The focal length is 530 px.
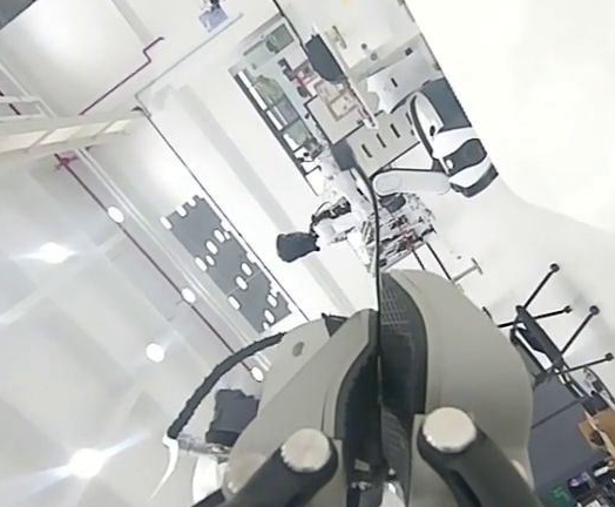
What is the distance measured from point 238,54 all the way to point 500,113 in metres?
6.88

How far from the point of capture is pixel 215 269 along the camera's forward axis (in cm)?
764.4

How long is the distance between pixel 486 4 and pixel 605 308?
2.99 metres

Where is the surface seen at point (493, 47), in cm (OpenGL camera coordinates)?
(15.5, 16.5, -42.6)

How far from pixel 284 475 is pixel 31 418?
19.605 ft

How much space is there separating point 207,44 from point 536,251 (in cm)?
508.2

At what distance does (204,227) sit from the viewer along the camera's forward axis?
752.4 centimetres

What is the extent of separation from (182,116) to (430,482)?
7.58 meters

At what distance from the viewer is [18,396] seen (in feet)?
17.33

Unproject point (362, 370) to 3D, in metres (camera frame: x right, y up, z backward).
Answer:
(0.012, -0.024, -0.103)

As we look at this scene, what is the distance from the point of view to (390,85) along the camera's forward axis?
3437mm

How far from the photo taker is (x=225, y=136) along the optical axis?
713.6cm

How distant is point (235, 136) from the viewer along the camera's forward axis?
23.191 ft

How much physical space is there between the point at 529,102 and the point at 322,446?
40.7cm

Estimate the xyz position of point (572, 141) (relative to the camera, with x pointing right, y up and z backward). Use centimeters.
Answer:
(20.1, 8.3, -37.8)

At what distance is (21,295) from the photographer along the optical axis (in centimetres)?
602.8

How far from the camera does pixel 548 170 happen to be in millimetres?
461

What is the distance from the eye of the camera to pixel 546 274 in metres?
3.63
